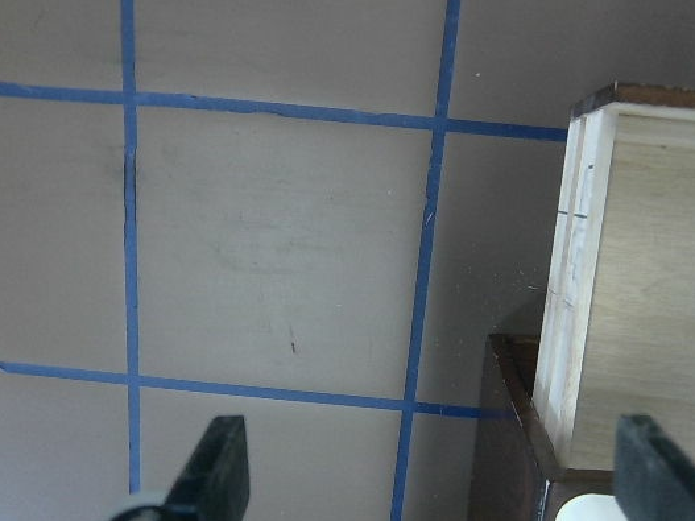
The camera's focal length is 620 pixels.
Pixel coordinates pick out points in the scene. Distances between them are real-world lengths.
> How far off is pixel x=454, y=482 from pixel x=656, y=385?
22.5 centimetres.
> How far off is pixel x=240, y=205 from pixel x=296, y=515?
28.3 centimetres.
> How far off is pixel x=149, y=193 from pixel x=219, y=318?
11.5 centimetres.
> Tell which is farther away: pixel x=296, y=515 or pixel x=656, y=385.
Pixel x=296, y=515.
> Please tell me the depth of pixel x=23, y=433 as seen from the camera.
56.3 centimetres.
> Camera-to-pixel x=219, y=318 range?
52.0 centimetres.
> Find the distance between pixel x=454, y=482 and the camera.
53.5 centimetres.
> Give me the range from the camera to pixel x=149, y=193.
50.1 centimetres.
